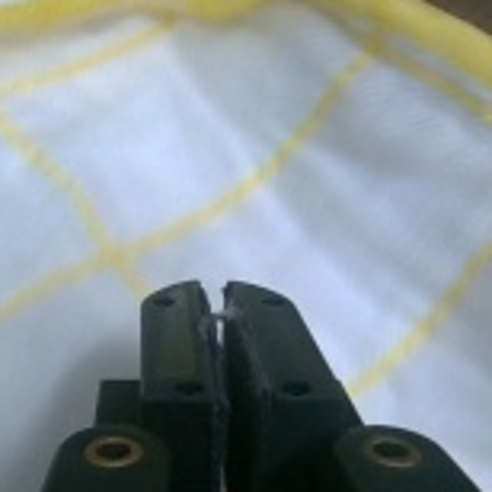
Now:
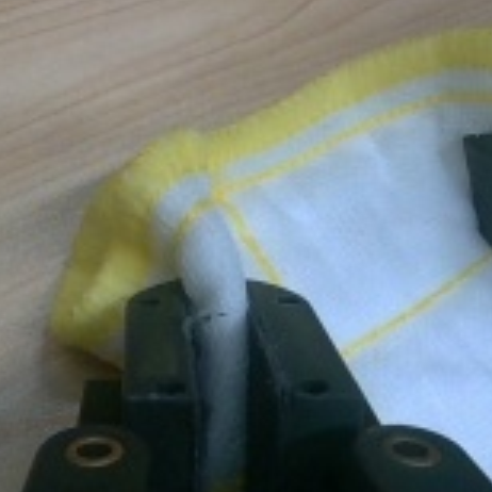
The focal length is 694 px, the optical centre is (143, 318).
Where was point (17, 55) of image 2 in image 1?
out of view
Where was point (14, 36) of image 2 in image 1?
out of view
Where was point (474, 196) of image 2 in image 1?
out of view
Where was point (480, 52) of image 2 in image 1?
out of view
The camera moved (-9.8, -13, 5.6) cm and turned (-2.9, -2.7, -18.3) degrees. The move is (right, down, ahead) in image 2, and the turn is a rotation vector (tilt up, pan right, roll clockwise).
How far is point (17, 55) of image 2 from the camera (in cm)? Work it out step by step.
In image 1: out of view, so can't triangulate
Depth by eye ≈ 13.1 cm
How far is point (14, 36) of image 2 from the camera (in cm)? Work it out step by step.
In image 1: out of view, so can't triangulate
Depth by eye ≈ 13.3 cm
